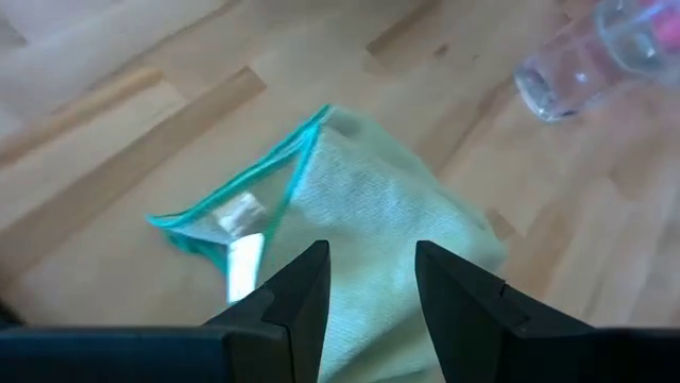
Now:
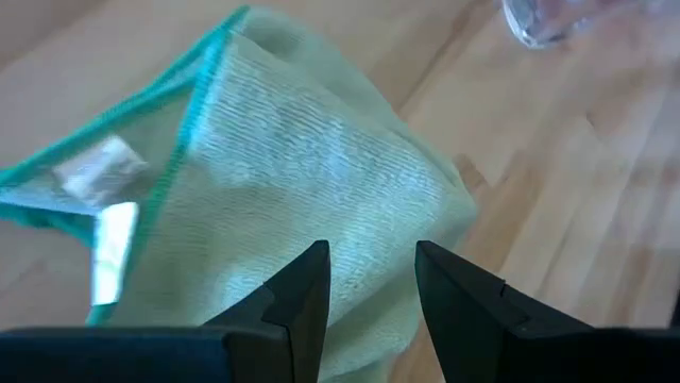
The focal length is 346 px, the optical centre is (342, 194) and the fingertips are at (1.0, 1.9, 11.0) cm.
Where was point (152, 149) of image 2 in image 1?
[268, 200]
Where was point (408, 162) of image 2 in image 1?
[444, 210]
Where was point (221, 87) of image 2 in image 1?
[314, 159]
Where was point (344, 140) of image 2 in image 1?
[397, 195]
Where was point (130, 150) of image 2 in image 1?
[256, 200]
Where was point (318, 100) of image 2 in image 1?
[377, 167]
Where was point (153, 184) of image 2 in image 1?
[268, 224]
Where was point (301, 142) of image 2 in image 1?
[366, 196]
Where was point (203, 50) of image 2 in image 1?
[299, 135]
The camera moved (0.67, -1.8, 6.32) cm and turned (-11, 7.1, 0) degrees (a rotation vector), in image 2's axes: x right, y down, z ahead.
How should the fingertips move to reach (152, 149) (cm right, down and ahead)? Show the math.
Same point in image 1: (268, 200)
Lens distortion: small
With the camera's turn undone = (268, 200) rotated by (11, -7.1, 0) degrees = (220, 132)
Shift in x = 220 - 152 = 68 px
Pixels from centre = 220 - 342 = -122 px
Depth = (focal length * move right - pixels from centre * move ahead) / shift = (346 * 0.67 - (-122) * 6.32) / 68 = (231.82 - (-771.04)) / 68 = 1002.86 / 68 = 14.7 cm
Right of the camera = (x - centre x) * depth / focal length = (152 - 342) * 14.7 / 346 = -8.1 cm
Down from the camera = (y - centre y) * depth / focal length = (149 - 194) * 14.7 / 346 = -1.9 cm
From the fingertips = (right, down, depth) - fingertips = (-8.1, -1.9, 14.7) - (1.0, 1.9, 11.0) = (-9.1, -3.8, 3.7) cm
Would closing now pinch that exact spot? no
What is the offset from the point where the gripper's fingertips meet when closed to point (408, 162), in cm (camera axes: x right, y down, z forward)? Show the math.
Same point in image 1: (444, 210)
Lens distortion: small
With the camera's turn undone = (444, 210) rotated by (11, -7.1, 0) degrees = (399, 144)
Shift in y = 144 - 162 = -18 px
Pixels from centre = 144 - 194 = -50 px
Depth = (focal length * move down - pixels from centre * move ahead) / shift = (346 * (-1.8) - (-50) * 6.32) / (-18) = (-622.8 - (-316)) / (-18) = -306.8 / (-18) = 17.0 cm
Right of the camera = (x - centre x) * depth / focal length = (408 - 342) * 17.0 / 346 = 3.2 cm
Down from the camera = (y - centre y) * depth / focal length = (162 - 194) * 17.0 / 346 = -1.6 cm
From the fingertips = (right, down, depth) - fingertips = (3.2, -1.6, 17.0) - (1.0, 1.9, 11.0) = (2.2, -3.5, 6.0) cm
Would closing now pinch that exact spot? no
